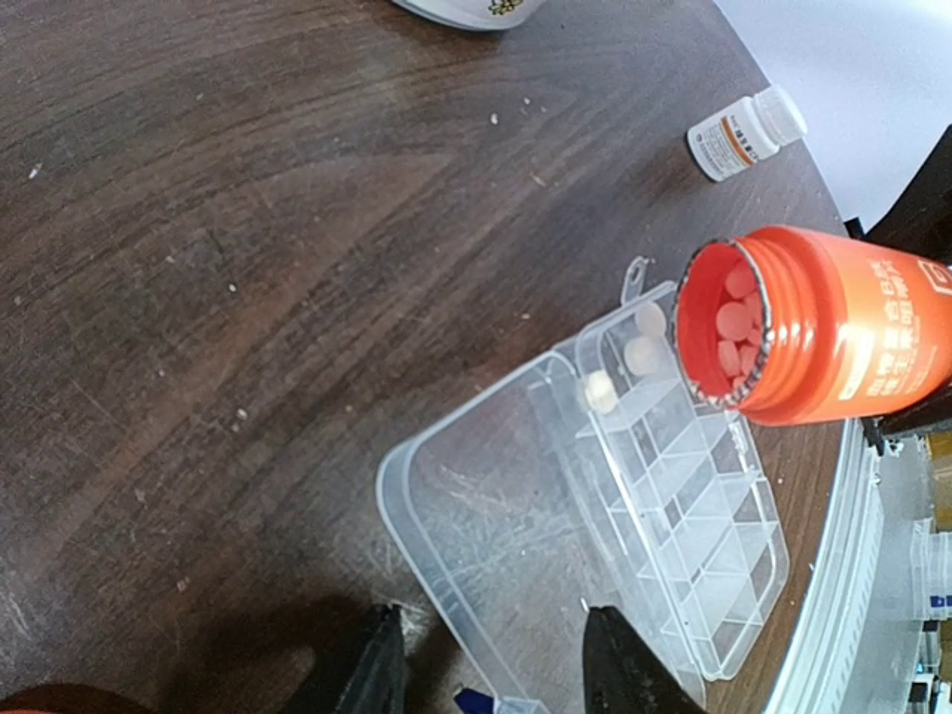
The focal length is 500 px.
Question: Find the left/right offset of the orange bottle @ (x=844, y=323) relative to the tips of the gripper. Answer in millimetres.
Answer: 78 mm to the right

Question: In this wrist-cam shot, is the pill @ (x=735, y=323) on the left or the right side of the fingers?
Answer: right

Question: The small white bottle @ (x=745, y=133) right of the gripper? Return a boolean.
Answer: true

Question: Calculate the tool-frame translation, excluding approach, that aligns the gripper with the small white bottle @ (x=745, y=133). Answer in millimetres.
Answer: 122 mm to the right; 109 mm up

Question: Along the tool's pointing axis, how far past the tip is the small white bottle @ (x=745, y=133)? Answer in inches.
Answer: approx. 6.7 in

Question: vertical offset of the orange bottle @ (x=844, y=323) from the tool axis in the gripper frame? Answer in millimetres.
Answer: 58 mm up

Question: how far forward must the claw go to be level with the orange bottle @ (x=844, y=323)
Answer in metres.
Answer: approx. 0.027 m

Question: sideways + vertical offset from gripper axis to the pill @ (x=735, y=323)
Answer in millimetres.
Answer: 54 mm to the right; 54 mm up

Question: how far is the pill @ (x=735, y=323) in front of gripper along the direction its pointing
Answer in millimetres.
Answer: approx. 36 mm

